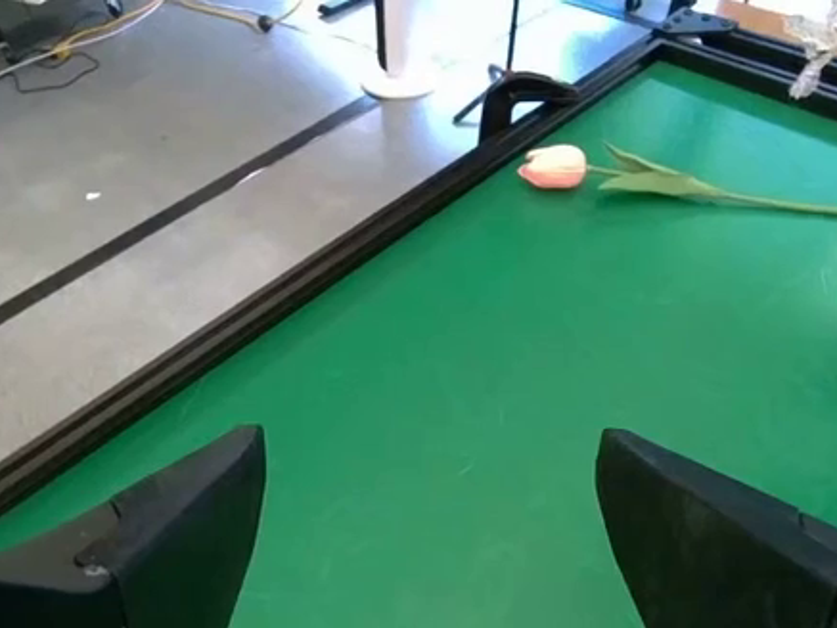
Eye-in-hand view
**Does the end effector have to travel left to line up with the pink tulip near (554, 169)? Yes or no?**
no

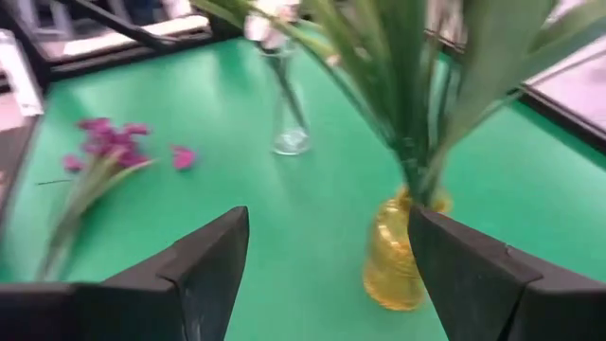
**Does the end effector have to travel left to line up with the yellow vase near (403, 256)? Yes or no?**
no

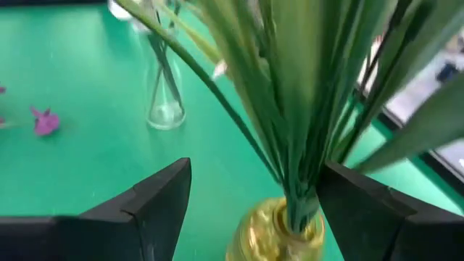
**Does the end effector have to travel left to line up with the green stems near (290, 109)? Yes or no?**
no

